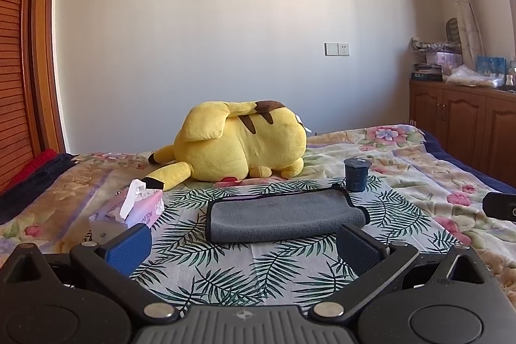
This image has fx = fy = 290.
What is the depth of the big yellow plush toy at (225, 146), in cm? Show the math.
Real size ≈ 21.4 cm
Edge pixels: (221, 102), (229, 177)
Size in pixels = √((229 − 221)² + (177 − 102)²) = 75 px
Depth = focal length × real size / size in pixels = 290 × 21.4 / 75 = 82.7 cm
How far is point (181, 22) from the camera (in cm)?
160.9
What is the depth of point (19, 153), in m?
0.710
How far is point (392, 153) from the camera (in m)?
0.921
